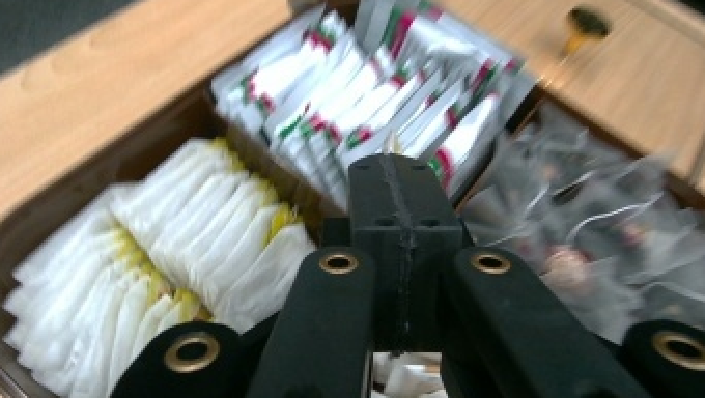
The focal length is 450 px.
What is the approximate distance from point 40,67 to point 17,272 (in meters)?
0.159

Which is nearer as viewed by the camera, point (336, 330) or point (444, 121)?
point (336, 330)

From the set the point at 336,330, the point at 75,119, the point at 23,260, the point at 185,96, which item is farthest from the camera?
the point at 75,119

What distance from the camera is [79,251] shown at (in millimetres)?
181

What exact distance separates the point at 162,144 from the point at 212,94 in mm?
32

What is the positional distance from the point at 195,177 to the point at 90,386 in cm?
9.3

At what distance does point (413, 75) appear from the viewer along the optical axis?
0.232 m

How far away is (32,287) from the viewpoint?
170mm

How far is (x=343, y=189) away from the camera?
0.213 metres

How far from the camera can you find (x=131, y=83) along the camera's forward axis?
27.6 cm

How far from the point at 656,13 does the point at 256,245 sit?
0.420m

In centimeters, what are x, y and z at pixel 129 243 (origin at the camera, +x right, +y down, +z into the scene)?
(-9.6, 1.9, 19.3)

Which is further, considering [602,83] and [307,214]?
[602,83]

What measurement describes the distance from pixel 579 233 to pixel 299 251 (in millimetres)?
131

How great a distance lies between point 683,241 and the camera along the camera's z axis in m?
0.208

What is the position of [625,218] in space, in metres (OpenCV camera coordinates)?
(0.126, 0.009, 0.206)

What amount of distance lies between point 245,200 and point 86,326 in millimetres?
80

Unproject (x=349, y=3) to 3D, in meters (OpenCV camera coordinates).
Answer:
(-0.002, -0.110, 0.253)

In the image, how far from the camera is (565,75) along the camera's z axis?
34.2cm

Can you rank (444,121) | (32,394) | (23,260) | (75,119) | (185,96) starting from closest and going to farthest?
(32,394)
(23,260)
(185,96)
(444,121)
(75,119)

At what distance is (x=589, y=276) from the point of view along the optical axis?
0.183 metres

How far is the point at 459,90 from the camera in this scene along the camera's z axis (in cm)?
23.2

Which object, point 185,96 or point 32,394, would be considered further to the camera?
point 185,96
